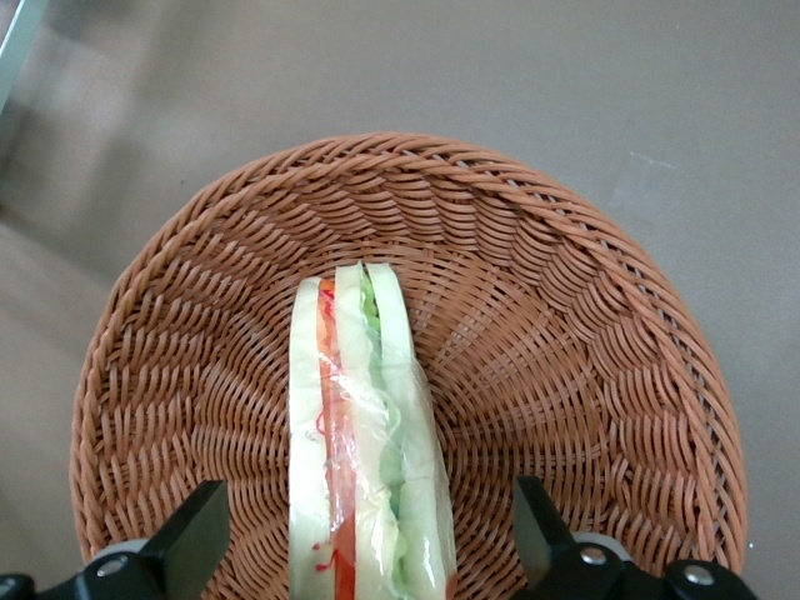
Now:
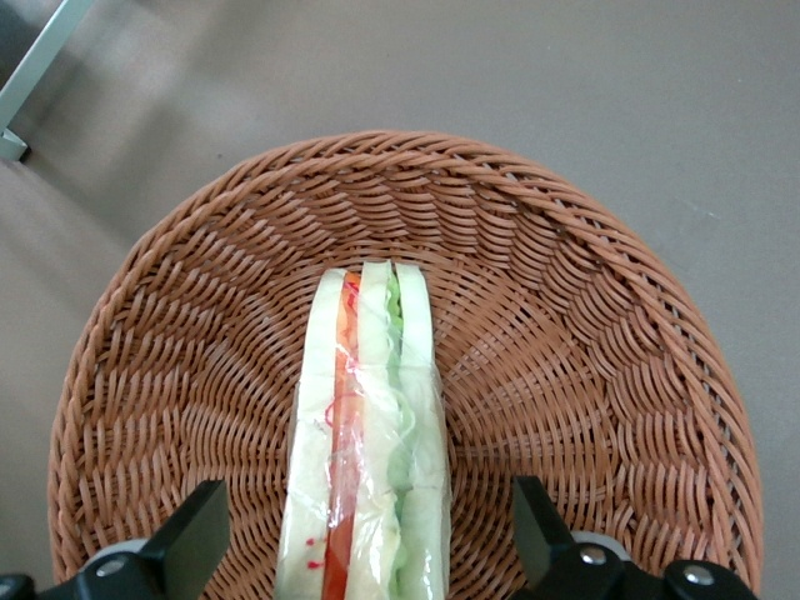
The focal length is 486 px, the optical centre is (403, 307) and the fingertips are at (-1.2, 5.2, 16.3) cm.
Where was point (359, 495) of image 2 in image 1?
[357, 495]
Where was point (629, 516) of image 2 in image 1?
[625, 468]
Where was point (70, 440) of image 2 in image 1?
[88, 480]
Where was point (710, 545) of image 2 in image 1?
[697, 486]
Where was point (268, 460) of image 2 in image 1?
[278, 469]
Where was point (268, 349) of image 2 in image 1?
[260, 363]
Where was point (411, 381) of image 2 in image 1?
[394, 379]
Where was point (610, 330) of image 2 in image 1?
[582, 297]
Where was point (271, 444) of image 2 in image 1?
[279, 453]
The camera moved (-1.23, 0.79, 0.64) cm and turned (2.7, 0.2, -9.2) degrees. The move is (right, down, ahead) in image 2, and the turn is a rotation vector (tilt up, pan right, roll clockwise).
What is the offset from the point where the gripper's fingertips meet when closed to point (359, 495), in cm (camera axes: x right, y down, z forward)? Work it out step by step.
In image 1: (357, 495)
Lens distortion: small
Without the rotation = (357, 495) rotated by (-2.7, -0.2, 9.2) degrees = (322, 512)
Parallax in x = 322 - 359 = -37 px
Pixels from centre = 322 - 403 = -81 px
Depth = (focal length * move right - pixels from centre * move ahead) / parallax = (486 * (-1.23) - (-81) * 0.64) / (-37) = (-597.78 - (-51.84)) / (-37) = -545.94 / (-37) = 14.8 cm
Right of the camera = (x - centre x) * depth / focal length = (359 - 403) * 14.8 / 486 = -1.3 cm
Down from the camera = (y - centre y) * depth / focal length = (495 - 307) * 14.8 / 486 = 5.7 cm
Offset = (right, down, depth) - fingertips = (-1.3, 5.7, 14.8) - (-1.2, 5.2, 16.3) = (-0.1, 0.5, -1.5) cm
Would the fingertips close on that exact spot? yes
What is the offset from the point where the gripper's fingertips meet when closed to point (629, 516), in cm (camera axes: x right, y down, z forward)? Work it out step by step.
In image 1: (625, 468)
Lens distortion: small
Without the rotation = (625, 468) rotated by (-2.7, -0.2, 9.2) degrees = (596, 528)
Parallax in x = 596 - 629 = -33 px
Pixels from centre = 596 - 403 = 193 px
Depth = (focal length * move right - pixels from centre * move ahead) / parallax = (486 * (-1.23) - 193 * 0.64) / (-33) = (-597.78 - 123.52) / (-33) = -721.3 / (-33) = 21.9 cm
Right of the camera = (x - centre x) * depth / focal length = (629 - 403) * 21.9 / 486 = 10.2 cm
Down from the camera = (y - centre y) * depth / focal length = (516 - 307) * 21.9 / 486 = 9.4 cm
Offset = (right, down, depth) - fingertips = (10.2, 9.4, 21.9) - (-1.2, 5.2, 16.3) = (11.4, 4.2, 5.6) cm
Would the fingertips close on that exact spot? no
